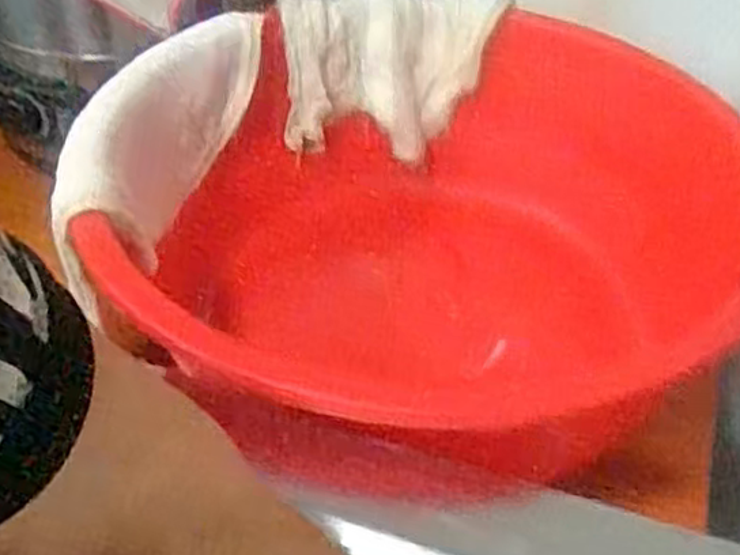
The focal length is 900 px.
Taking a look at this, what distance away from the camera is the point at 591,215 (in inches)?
30.27

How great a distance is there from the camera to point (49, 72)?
723mm

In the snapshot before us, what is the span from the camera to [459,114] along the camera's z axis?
2.429 ft

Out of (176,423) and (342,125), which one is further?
(342,125)

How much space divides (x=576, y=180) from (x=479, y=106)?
10.5 centimetres

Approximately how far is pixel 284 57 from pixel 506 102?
184 mm

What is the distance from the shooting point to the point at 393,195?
0.770m

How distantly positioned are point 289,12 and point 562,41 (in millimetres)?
213

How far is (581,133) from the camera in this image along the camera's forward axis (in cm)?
73.0

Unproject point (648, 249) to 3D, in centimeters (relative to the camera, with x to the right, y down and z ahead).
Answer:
(24.2, -2.4, 76.2)

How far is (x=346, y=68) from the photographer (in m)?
0.716

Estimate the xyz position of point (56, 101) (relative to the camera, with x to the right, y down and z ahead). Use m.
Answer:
(-0.249, -0.141, 0.734)

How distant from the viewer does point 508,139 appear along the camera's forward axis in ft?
2.447

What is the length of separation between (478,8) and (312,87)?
0.147 m

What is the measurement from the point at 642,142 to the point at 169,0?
0.385 meters

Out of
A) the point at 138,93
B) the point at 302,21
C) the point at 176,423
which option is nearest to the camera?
the point at 176,423

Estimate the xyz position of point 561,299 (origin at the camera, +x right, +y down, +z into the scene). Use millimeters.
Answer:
(174, 20, 808)

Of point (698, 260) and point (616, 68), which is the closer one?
point (616, 68)

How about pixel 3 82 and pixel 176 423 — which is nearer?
pixel 176 423

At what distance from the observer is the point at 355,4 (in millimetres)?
686

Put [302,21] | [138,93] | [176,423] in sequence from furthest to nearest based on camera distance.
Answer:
1. [302,21]
2. [138,93]
3. [176,423]

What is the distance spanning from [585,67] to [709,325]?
25.9cm

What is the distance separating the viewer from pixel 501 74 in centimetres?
71.7
